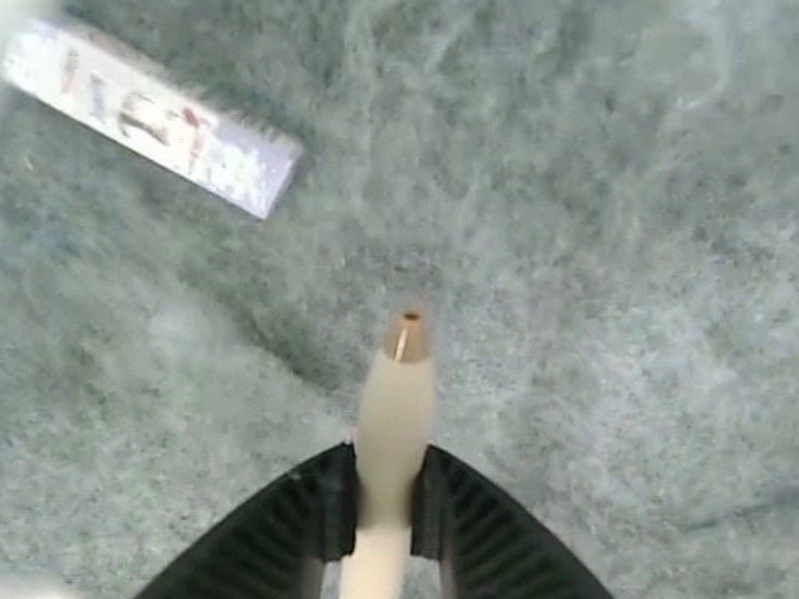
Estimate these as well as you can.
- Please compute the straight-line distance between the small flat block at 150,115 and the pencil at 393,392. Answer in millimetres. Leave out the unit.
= 88
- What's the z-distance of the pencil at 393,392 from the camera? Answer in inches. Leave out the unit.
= 4.6
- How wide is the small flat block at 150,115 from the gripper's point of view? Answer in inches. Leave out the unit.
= 0.7
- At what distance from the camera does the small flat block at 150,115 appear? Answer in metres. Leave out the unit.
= 0.156
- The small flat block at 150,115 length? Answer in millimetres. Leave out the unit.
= 65
